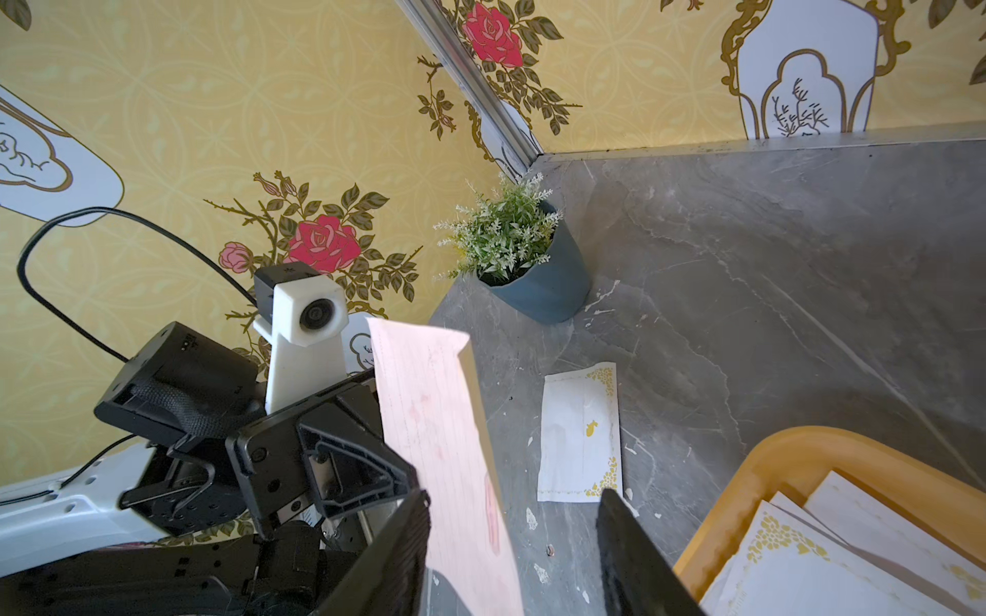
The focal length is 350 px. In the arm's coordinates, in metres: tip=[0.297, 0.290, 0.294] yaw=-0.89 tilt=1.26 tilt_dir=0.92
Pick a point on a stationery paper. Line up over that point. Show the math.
Stationery paper: at (792, 572)
Spot straight below the gripper: (716, 589)
Error right in the image ≈ 0.052 m
Error up in the image ≈ 0.007 m
Image right, in the arm's axes = (cos(yaw), sin(yaw)) = (cos(-0.89), sin(-0.89)) = (0.629, -0.777)
Image up, in the arm's axes = (-sin(yaw), cos(yaw)) = (0.777, 0.629)
Move = error right × image right + error up × image up = 0.052 × (0.629, -0.777) + 0.007 × (0.777, 0.629) = (0.038, -0.036) m
Goal = tip + move = (0.297, 0.290) + (0.038, -0.036) = (0.335, 0.254) m
Distance to move = √(0.038² + (-0.036)²) = 0.052 m
Already lined up (within 0.02 m)? 0.052 ≥ 0.02, so no
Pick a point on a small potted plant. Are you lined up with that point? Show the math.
Small potted plant: at (511, 238)
Spot straight below the gripper: (716, 589)
Error right in the image ≈ -0.078 m
Error up in the image ≈ 0.293 m
Image right, in the arm's axes = (cos(yaw), sin(yaw)) = (cos(-0.89), sin(-0.89)) = (0.629, -0.777)
Image up, in the arm's axes = (-sin(yaw), cos(yaw)) = (0.777, 0.629)
Move = error right × image right + error up × image up = -0.078 × (0.629, -0.777) + 0.293 × (0.777, 0.629) = (0.179, 0.245) m
Goal = tip + move = (0.297, 0.290) + (0.179, 0.245) = (0.476, 0.535) m
Distance to move = √(0.179² + 0.245²) = 0.303 m
Lined up (within 0.02 m)? 0.303 ≥ 0.02, so no
